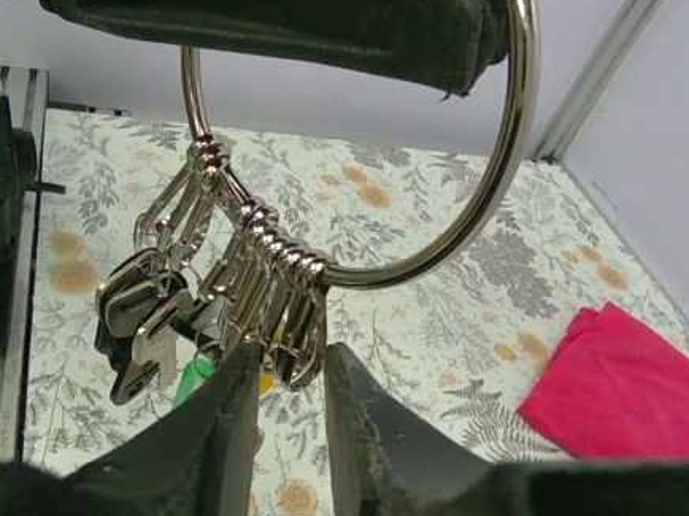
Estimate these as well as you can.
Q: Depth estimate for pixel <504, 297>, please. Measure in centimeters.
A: ~66.8 centimeters
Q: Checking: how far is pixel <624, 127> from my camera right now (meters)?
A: ~0.883 meters
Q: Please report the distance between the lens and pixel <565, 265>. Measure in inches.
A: ~29.6 inches
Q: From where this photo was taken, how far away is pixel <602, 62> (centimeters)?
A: ~89.5 centimeters
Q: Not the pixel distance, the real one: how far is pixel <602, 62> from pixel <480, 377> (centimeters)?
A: ~55.1 centimeters
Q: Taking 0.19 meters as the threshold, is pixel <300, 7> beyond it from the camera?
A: nope
